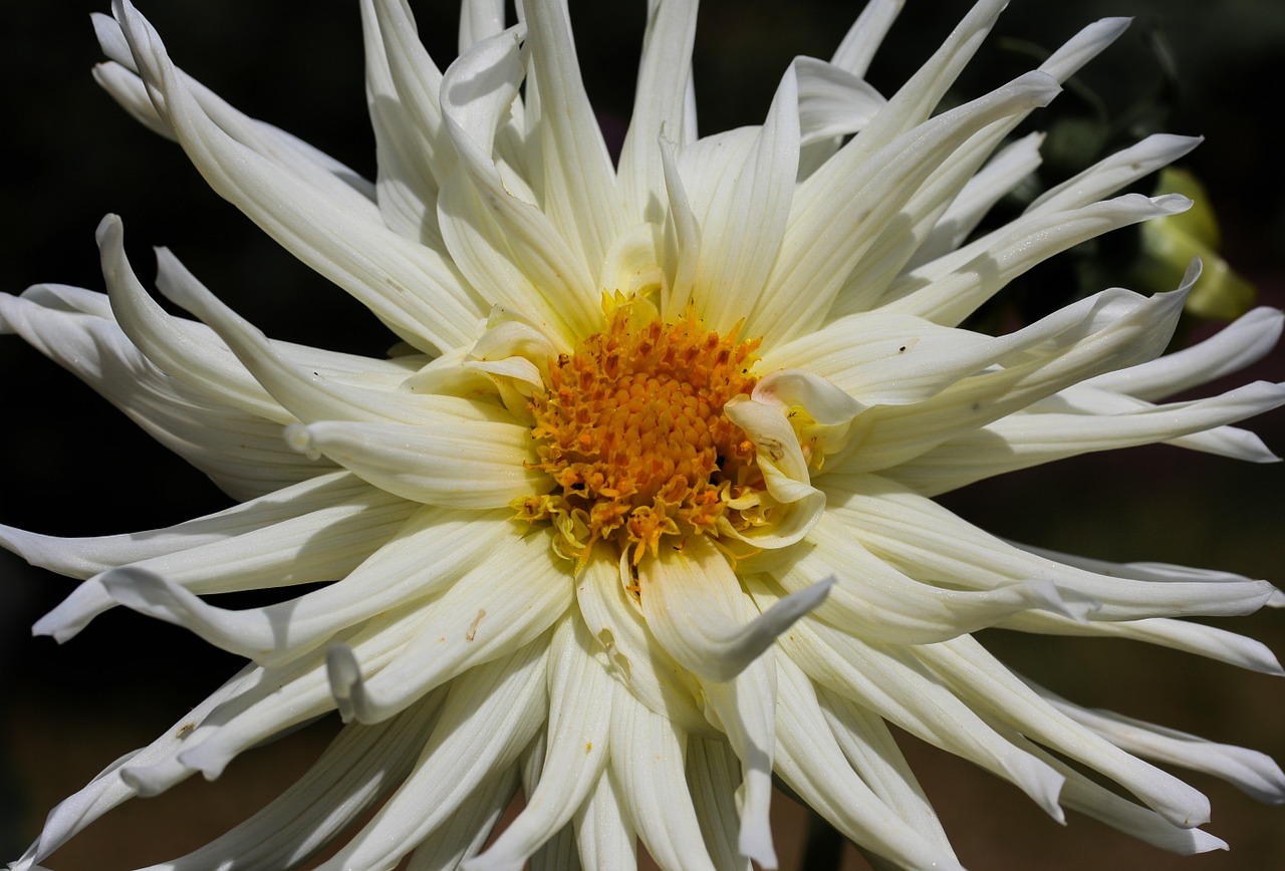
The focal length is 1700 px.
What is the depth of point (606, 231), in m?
0.17
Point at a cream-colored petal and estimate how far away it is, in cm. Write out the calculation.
Pixel: (1000, 560)
Edge pixels: (830, 510), (1254, 610)
Size in the image = sqrt((1254 - 830)**2 + (610 - 510)**2) = 436 px
Physical size ~ 4.0 cm
Depth = focal length * physical size / size in the image = 1700 * 4.0 / 436 = 15.6 cm
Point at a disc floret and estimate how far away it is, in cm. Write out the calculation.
Pixel: (644, 433)
Edge pixels: (579, 559), (701, 322)
Size in the image = sqrt((701 - 579)**2 + (559 - 322)**2) = 267 px
Physical size ~ 2.6 cm
Depth = focal length * physical size / size in the image = 1700 * 2.6 / 267 = 16.6 cm
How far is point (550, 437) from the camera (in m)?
0.16
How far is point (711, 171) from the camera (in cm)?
17.0
